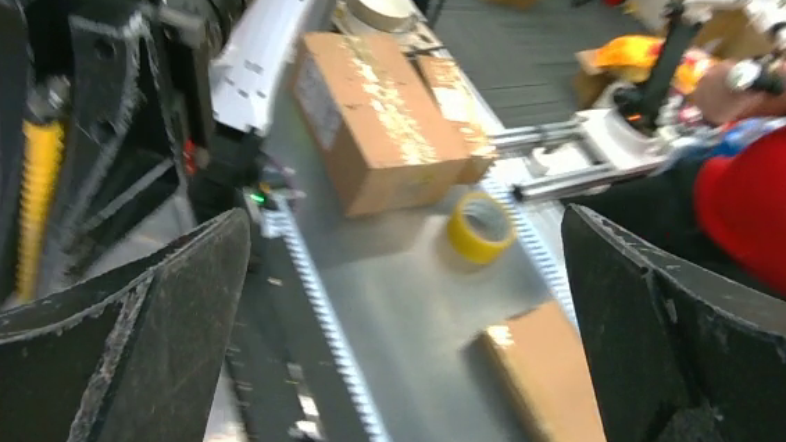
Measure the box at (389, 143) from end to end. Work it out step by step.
Actual size ≈ 28.6 cm
Edges: (341, 34), (416, 205)
Apparent size = √((416 − 341)² + (205 − 34)²) = 187 px
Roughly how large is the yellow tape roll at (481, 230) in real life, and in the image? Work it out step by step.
Actual size ≈ 9.0 cm
Edges: (457, 205), (502, 251)
Apparent size = √((502 − 457)² + (251 − 205)²) = 64 px
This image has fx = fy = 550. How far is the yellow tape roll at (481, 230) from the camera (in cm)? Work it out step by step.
Distance = focal length × actual size / apparent size = 550 × 9.0 / 64 = 77.3 cm
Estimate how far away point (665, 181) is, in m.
1.250
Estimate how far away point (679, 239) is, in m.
1.123
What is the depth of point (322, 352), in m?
0.606
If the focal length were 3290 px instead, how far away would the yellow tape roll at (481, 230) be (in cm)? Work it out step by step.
Distance = focal length × actual size / apparent size = 3290 × 9.0 / 64 = 462.7 cm
